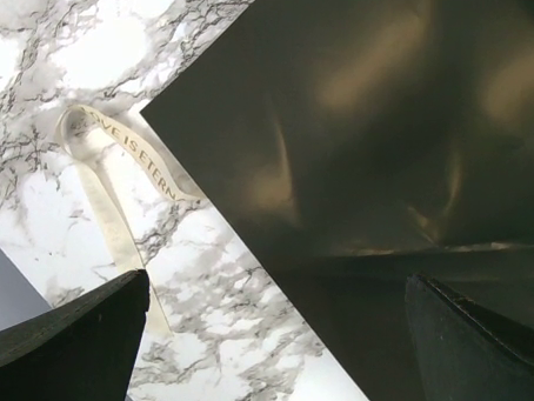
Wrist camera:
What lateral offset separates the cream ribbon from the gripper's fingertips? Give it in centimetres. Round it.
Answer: left by 15 cm
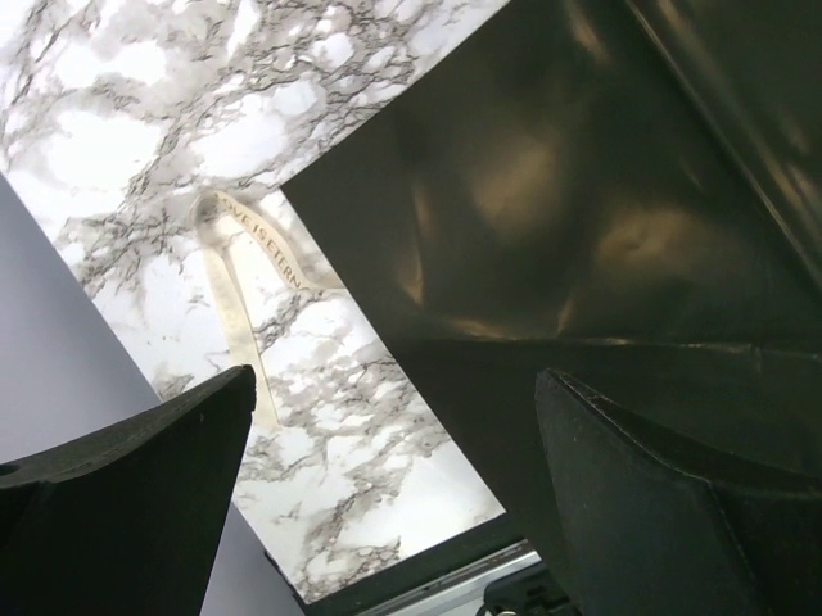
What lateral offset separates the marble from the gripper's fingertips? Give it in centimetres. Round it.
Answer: left by 20 cm
